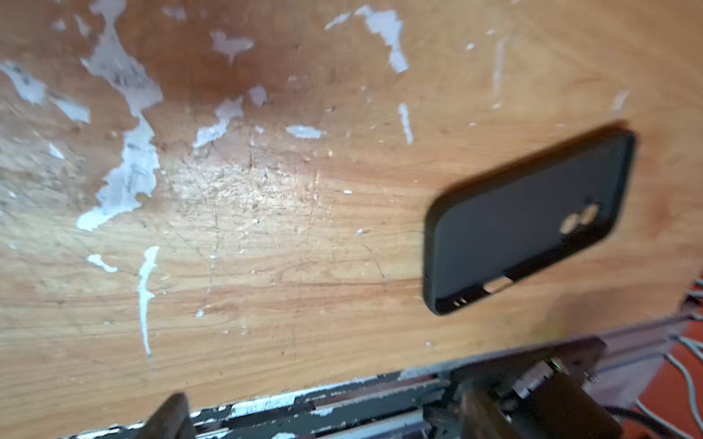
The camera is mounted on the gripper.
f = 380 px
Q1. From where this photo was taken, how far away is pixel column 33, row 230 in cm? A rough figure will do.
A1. 12 centimetres

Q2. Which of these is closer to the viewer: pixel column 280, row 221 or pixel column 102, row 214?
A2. pixel column 102, row 214

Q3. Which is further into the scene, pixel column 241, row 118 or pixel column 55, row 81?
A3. pixel column 241, row 118

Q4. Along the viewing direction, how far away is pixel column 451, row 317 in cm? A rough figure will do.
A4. 26 centimetres

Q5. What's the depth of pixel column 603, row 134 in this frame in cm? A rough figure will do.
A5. 24 centimetres

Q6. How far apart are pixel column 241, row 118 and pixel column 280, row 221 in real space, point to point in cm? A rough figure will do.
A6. 5 centimetres

